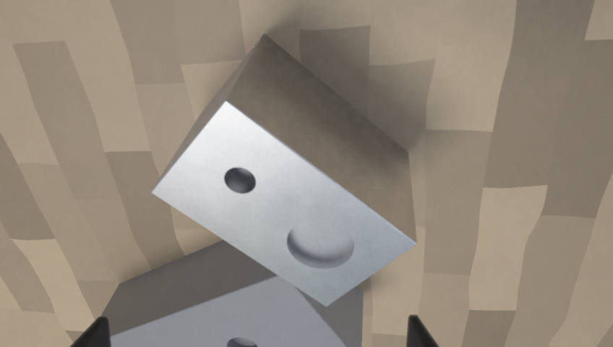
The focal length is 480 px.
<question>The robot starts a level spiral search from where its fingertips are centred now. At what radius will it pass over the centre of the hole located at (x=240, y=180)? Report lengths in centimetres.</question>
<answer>2.4 centimeters</answer>
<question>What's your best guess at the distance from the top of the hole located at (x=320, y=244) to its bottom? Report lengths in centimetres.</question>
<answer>0.6 centimeters</answer>
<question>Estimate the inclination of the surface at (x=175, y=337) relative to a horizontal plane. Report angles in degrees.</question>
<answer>0°</answer>
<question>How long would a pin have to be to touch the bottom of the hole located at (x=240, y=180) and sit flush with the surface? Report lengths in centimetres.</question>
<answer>1.2 centimeters</answer>
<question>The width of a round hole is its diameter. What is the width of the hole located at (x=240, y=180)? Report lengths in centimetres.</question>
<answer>1.4 centimeters</answer>
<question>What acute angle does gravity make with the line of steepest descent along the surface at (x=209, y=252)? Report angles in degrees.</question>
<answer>0°</answer>
